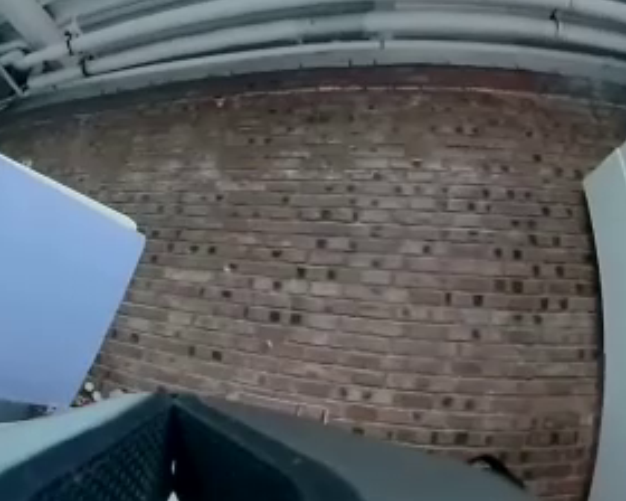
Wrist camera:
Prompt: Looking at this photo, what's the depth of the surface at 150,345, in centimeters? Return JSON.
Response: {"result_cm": 122.8}

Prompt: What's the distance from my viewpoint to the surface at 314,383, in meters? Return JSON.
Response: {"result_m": 1.203}

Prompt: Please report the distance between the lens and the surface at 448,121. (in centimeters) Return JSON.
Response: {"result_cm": 149.3}

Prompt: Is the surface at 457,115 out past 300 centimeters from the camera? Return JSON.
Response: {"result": false}

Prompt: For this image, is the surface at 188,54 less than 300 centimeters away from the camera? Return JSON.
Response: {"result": true}

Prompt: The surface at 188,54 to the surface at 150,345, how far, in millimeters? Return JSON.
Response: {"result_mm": 1374}

